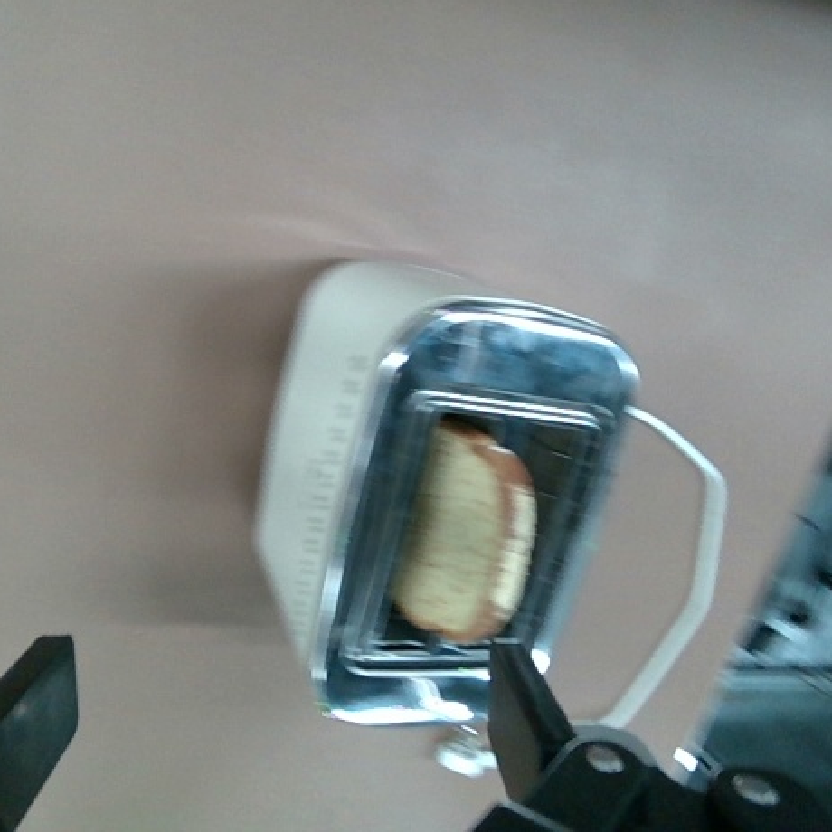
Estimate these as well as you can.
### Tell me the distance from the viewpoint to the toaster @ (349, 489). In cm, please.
roughly 35 centimetres

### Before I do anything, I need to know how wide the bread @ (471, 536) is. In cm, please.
roughly 6 centimetres

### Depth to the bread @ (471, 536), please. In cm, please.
roughly 35 centimetres

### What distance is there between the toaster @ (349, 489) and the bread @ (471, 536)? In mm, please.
roughly 65 millimetres

